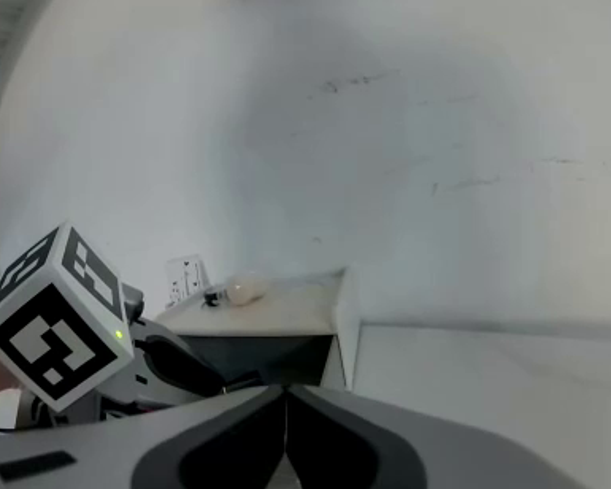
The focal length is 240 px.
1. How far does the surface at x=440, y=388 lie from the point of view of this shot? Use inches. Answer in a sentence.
The depth of the surface at x=440, y=388 is 7.8 inches.
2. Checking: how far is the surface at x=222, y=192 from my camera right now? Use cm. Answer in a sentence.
The surface at x=222, y=192 sits 35.1 centimetres from the camera.
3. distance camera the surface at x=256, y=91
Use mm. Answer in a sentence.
The surface at x=256, y=91 has a depth from the camera of 307 millimetres.
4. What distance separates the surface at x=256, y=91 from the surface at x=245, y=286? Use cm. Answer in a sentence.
The actual distance between the surface at x=256, y=91 and the surface at x=245, y=286 is close to 27.0 centimetres.
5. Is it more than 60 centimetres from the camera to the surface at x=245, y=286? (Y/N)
N.
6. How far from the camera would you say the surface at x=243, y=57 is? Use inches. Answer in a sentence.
The distance from the camera to the surface at x=243, y=57 is 11.8 inches.
